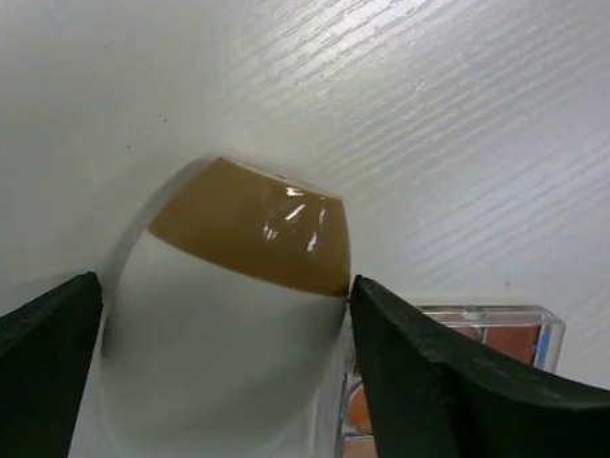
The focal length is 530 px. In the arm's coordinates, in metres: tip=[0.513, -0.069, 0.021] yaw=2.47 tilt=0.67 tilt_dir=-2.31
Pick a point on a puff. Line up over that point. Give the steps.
Puff: pixel (217, 381)
Going straight down, the gripper lands at: (224, 287)
Error right in the picture ≈ -0.002 m
Error up in the picture ≈ -0.025 m
Picture right, in the arm's axes = (cos(yaw), sin(yaw)) = (cos(2.47), sin(2.47)) = (-0.783, 0.622)
Picture up, in the arm's axes = (-sin(yaw), cos(yaw)) = (-0.622, -0.783)
Move = error right × picture right + error up × picture up = -0.002 × (-0.783, 0.622) + (-0.025) × (-0.622, -0.783) = (0.017, 0.018) m
Goal = tip + move = (0.513, -0.069) + (0.017, 0.018) = (0.530, -0.051) m
Distance to move = √(0.017² + 0.018²) = 0.025 m
Lined up before moving (within 0.02 m)? 0.025 ≥ 0.02, so no
